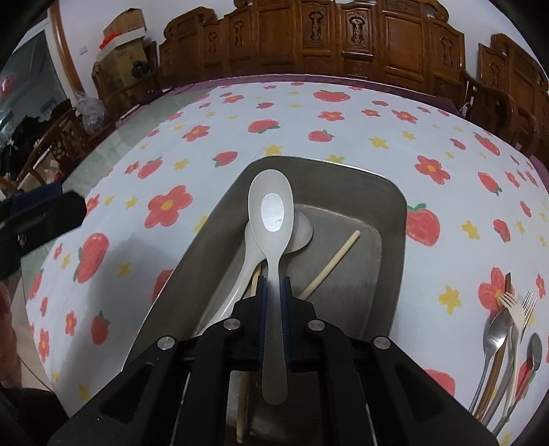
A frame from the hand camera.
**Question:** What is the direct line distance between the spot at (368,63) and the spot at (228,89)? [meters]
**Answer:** About 0.784 m, straight-line.

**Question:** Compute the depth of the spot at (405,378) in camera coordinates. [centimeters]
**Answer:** Somewhere near 4.7 cm.

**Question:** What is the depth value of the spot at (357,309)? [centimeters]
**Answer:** It's roughly 13.7 cm from the lens.

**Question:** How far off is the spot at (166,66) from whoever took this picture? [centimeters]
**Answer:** Depth: 116.2 cm.

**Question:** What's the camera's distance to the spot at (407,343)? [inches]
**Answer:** The camera is 4.5 in from the spot at (407,343).

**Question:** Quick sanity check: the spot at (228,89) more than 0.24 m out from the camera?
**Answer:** yes

